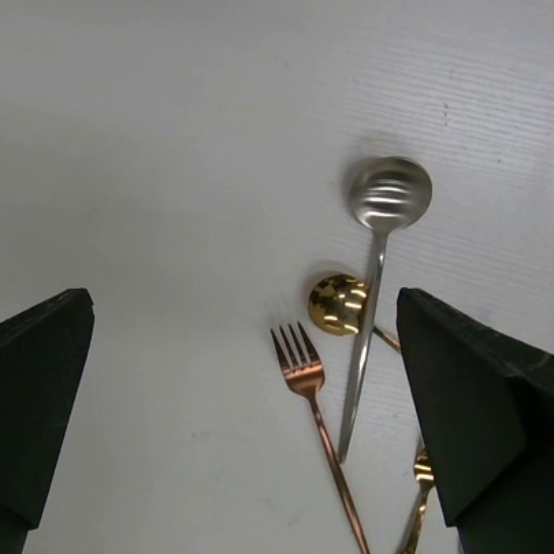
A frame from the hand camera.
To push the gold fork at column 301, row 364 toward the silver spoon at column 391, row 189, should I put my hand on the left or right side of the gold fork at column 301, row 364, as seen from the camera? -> Left.
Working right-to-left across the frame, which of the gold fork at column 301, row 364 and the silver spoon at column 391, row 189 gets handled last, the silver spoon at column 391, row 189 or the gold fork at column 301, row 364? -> The gold fork.
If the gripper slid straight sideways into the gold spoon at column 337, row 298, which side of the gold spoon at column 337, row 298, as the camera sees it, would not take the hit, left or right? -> Right.
